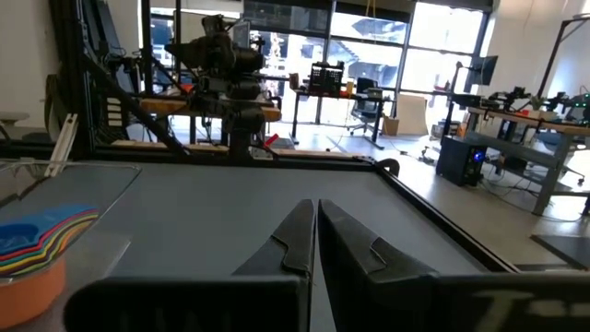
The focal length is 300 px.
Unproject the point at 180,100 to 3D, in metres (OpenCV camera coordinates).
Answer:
(-0.624, -0.371, 1.669)

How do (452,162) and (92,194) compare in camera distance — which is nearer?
(92,194)

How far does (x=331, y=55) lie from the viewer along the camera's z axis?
4.655m

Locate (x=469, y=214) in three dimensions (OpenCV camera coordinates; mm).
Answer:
(1441, 382, 2505)

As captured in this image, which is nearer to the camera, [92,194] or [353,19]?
[92,194]

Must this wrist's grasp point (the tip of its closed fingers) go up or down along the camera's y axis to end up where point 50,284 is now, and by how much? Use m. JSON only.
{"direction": "down", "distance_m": 0.084}

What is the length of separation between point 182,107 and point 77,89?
1.024m

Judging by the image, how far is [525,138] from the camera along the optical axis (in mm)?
3373

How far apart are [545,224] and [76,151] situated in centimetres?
312.9

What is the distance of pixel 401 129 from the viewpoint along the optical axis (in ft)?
14.750

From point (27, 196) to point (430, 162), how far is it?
13.060ft

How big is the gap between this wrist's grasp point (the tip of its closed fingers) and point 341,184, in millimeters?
560

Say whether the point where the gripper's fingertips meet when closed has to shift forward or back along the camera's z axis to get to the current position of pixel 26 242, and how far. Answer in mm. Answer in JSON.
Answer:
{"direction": "forward", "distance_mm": 147}

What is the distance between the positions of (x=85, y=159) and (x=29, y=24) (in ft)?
10.791

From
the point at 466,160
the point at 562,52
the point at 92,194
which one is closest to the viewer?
the point at 92,194

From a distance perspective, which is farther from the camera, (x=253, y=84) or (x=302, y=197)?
(x=253, y=84)

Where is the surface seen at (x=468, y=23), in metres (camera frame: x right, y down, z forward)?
(2.751, -2.280, 4.788)

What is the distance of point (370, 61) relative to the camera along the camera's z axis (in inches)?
187.26

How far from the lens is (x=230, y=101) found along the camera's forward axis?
682mm

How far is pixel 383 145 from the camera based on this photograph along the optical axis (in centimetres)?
415.9

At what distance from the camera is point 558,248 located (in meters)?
2.098

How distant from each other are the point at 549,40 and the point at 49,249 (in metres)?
5.771

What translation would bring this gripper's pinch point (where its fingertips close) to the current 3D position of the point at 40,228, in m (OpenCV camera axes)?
(-0.238, 0.035, 0.162)

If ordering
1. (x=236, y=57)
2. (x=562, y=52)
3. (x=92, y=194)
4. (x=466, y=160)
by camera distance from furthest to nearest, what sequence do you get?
(x=562, y=52)
(x=466, y=160)
(x=236, y=57)
(x=92, y=194)

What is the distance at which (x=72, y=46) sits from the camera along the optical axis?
1.911ft

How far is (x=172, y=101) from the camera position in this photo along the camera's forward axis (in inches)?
63.48

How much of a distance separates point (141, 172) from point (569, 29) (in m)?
5.350
